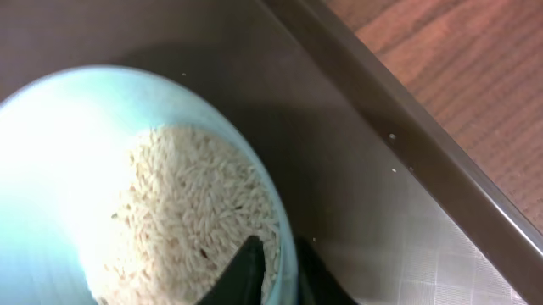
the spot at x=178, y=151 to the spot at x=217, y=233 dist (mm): 37
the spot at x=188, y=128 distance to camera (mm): 114
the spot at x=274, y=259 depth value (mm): 103
